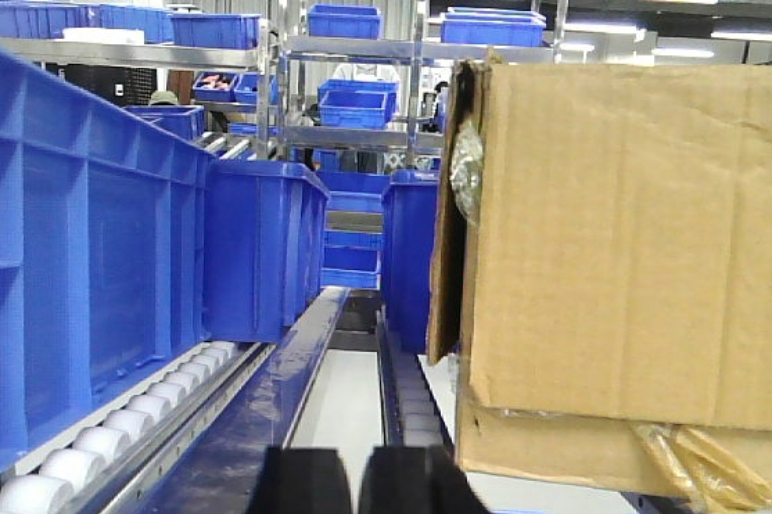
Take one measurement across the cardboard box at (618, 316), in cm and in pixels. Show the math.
True span ≈ 18.9 cm
Edges: (608, 489), (633, 67)
Span in pixels = sqrt((633 - 608)^2 + (489 - 67)^2) = 423 px
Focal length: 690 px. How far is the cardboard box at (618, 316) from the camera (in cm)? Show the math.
Distance = focal length * true span / span in pixels = 690 * 18.9 / 423 = 30.8 cm
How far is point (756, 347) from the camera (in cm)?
30.3
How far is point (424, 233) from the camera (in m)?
0.638
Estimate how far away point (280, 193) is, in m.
0.646
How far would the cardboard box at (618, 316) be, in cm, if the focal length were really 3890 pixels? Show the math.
Distance = focal length * true span / span in pixels = 3890 * 18.9 / 423 = 173.8 cm
